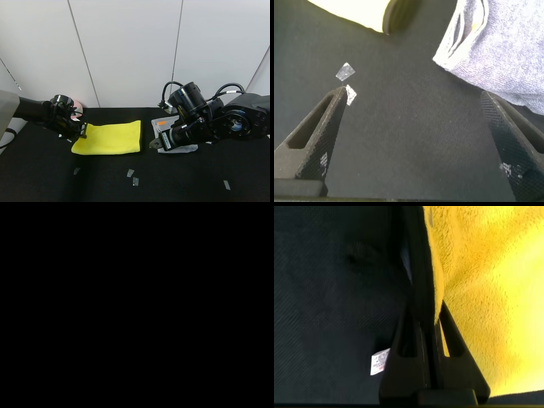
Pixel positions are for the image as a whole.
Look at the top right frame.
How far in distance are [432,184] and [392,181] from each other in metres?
0.062

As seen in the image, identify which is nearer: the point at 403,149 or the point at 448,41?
the point at 448,41

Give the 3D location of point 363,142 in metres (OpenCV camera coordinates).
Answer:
(-0.072, 0.066, 0.285)

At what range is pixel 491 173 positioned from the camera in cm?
26.6

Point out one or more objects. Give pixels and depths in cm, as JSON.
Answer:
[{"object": "grey towel", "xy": [524, 50], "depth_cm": 20.4}]

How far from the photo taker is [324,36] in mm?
275

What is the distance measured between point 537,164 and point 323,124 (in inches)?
3.84

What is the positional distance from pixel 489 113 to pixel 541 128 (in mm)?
181

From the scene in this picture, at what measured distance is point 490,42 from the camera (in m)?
0.208

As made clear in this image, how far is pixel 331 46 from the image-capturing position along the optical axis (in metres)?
0.275

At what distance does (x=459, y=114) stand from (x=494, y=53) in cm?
9.4

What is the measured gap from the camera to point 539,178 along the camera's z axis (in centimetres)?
7.5

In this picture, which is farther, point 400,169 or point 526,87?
point 400,169

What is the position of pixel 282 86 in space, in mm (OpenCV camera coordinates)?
(-213, -24, 293)

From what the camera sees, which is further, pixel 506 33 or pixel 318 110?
pixel 506 33

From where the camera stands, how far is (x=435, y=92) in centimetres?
26.2

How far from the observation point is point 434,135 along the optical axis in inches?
10.59

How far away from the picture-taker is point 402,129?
0.901 feet
